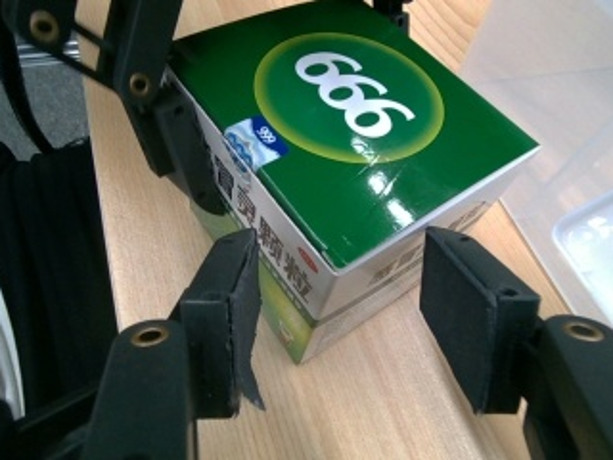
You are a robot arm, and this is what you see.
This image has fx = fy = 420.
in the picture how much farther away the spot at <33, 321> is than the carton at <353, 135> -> Approximately 0.103 meters
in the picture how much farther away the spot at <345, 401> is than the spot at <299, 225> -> Approximately 0.055 meters
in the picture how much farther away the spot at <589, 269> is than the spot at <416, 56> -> Approximately 0.058 meters
